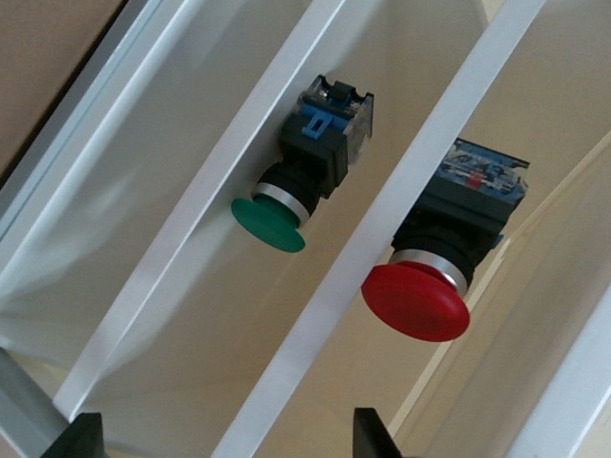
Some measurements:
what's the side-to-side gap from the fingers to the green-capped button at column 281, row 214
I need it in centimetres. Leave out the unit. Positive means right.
2.1
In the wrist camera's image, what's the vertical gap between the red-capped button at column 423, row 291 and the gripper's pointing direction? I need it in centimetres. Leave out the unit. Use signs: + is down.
-5.3
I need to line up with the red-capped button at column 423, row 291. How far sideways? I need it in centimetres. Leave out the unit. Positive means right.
6.4
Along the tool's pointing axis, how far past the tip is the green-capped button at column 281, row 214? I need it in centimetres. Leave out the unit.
3.1
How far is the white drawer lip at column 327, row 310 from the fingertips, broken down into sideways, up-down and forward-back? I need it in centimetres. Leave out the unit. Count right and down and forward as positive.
(3.3, -4.7, -1.7)
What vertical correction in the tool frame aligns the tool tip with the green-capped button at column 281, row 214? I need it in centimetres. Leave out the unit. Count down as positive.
-7.9
